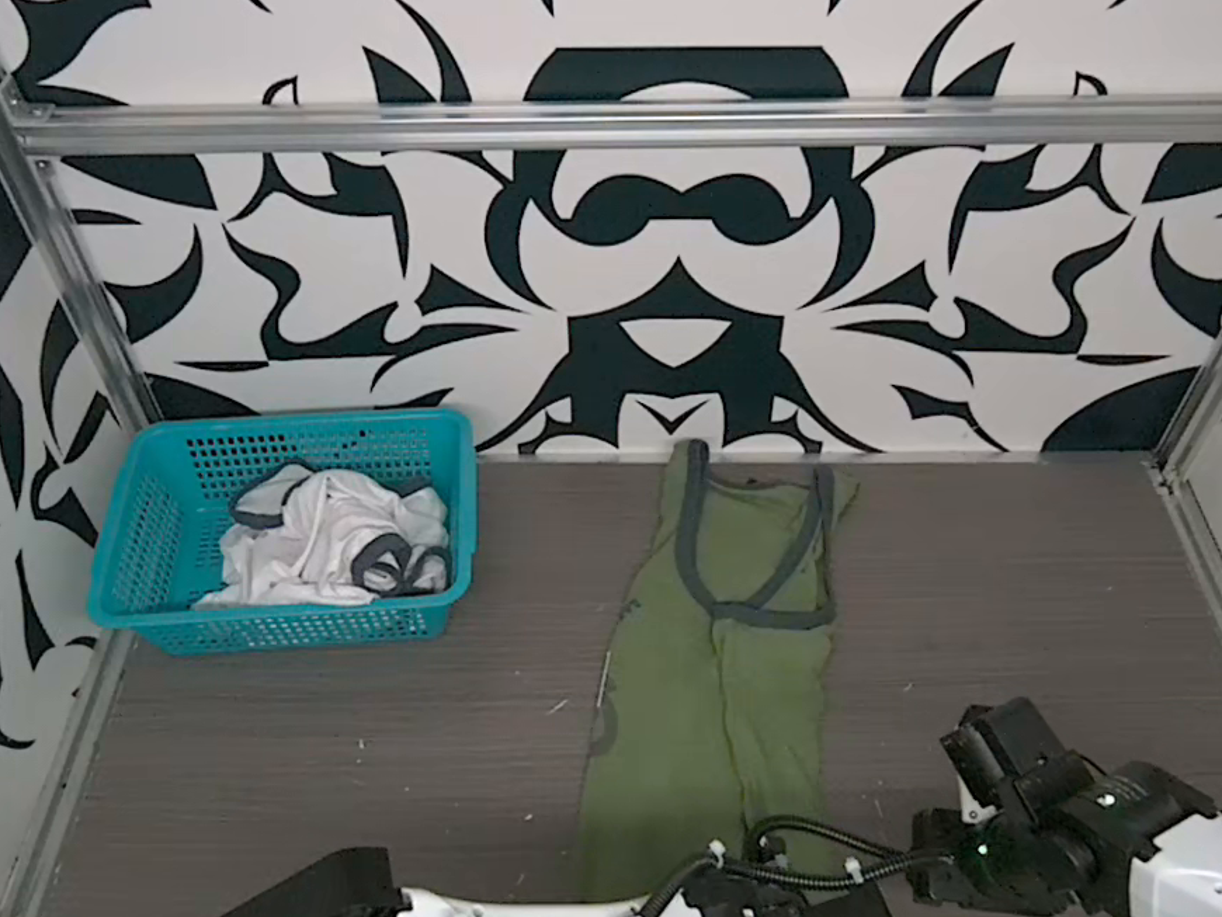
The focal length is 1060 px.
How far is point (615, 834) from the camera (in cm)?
92.6
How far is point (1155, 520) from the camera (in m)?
1.215
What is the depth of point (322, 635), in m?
1.046
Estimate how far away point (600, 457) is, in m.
1.277
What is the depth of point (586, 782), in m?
0.964
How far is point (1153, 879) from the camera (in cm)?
56.0
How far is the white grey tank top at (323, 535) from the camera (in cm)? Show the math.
Real size ≈ 13.9 cm
Edge pixels: (323, 462), (323, 608)
Size in pixels = 608 - 462 = 146 px
Distance from the camera = focal length × real size / size in pixels = 1060 × 13.9 / 146 = 100.9 cm
